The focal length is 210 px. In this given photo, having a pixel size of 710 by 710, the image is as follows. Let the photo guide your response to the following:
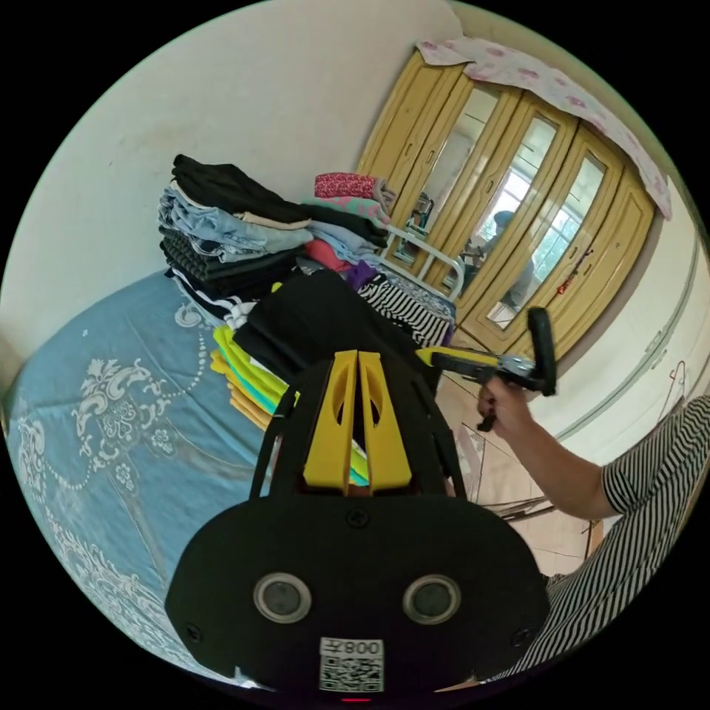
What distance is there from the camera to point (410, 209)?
3.643 feet

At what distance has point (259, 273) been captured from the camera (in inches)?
20.68

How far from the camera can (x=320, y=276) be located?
463 millimetres

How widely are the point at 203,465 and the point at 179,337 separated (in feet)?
1.130

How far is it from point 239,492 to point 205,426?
0.145m

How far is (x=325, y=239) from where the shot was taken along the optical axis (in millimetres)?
843

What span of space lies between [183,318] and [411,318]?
29.32 inches

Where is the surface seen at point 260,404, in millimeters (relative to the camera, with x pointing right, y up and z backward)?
(-185, -83, -367)

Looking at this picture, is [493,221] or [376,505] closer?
[376,505]

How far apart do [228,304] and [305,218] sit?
367mm

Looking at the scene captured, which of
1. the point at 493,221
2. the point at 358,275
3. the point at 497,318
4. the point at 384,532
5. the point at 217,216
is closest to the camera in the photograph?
the point at 384,532

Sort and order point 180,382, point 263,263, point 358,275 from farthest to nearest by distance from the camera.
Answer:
1. point 358,275
2. point 263,263
3. point 180,382

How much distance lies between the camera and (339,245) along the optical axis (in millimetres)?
846

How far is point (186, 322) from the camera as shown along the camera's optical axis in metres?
0.458

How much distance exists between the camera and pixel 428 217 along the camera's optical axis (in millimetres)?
1144

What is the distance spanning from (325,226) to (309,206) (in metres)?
0.131

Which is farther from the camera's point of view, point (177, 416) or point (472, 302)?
point (472, 302)

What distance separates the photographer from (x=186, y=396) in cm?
35.2

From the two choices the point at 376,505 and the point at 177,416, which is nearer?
the point at 376,505

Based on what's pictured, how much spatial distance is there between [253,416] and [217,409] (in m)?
0.084

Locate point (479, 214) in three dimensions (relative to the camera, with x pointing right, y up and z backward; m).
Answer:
(0.799, 0.958, -1.011)

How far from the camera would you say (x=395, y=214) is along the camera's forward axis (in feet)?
3.787

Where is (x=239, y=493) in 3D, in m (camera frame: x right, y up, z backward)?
(-0.207, -0.232, -0.285)
